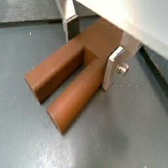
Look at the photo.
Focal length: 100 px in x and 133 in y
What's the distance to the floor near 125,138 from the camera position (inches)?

Its depth is about 4.2 inches.

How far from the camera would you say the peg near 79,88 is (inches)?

I'd estimate 4.5 inches.

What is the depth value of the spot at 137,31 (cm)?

The camera is 6.2 centimeters from the spot at 137,31.

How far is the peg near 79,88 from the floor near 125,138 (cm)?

roughly 6.2 centimeters

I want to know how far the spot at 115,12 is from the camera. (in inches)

Depth: 2.7 inches.

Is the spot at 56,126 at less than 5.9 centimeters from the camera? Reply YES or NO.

NO.

